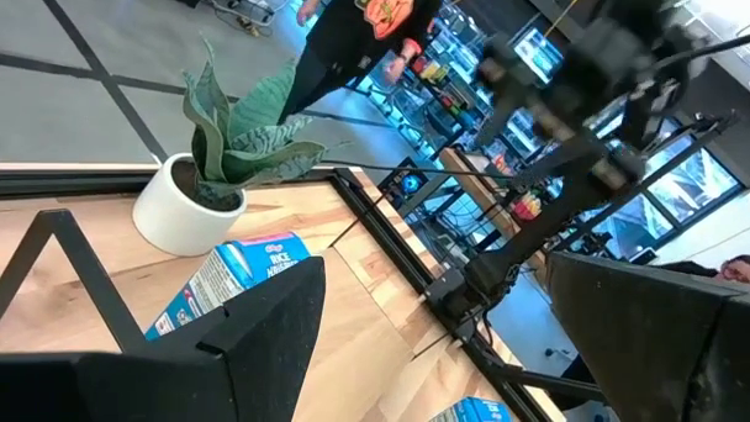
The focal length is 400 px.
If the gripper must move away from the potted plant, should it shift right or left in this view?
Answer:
Right.
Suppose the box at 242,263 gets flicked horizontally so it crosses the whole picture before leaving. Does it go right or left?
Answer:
Right.
